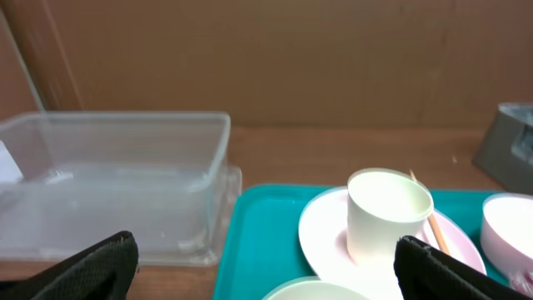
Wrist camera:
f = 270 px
Pushing the cup leftward: does that bring it nearer the image centre? yes
Turning the photo upside down by spinning it 180 degrees, on which side would the cup appear, right or left? left
